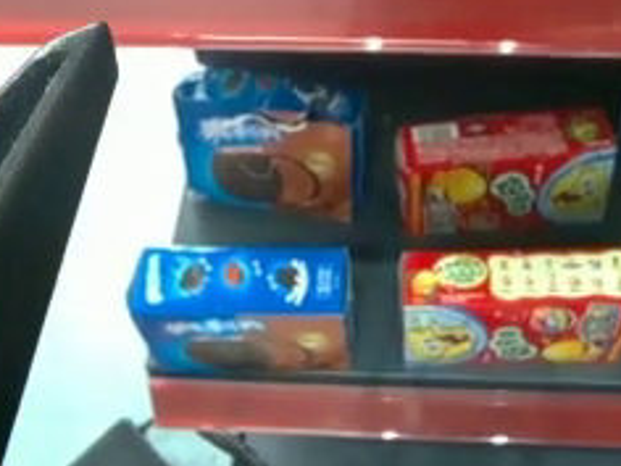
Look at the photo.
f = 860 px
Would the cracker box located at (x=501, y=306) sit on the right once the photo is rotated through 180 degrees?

no

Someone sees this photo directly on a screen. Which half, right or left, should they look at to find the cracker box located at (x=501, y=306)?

right

